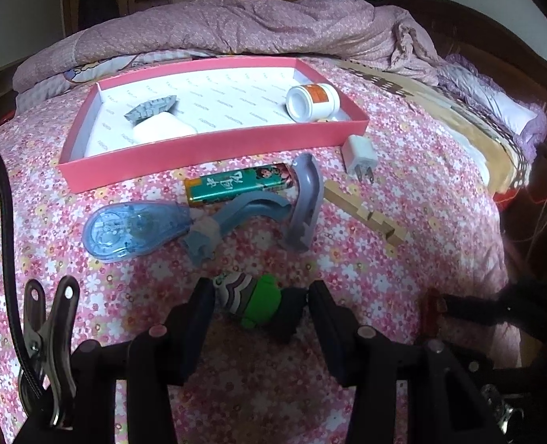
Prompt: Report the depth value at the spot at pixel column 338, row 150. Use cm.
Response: ~22.8 cm.

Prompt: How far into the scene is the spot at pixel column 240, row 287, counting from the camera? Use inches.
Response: ~4.4 in.

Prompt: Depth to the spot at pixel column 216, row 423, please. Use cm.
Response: ~9.0 cm.

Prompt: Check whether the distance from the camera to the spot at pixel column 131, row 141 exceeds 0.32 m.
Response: No.

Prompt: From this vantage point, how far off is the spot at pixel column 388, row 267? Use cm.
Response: ~16.3 cm.

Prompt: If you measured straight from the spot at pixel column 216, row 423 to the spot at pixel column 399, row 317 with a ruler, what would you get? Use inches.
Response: ~5.1 in.

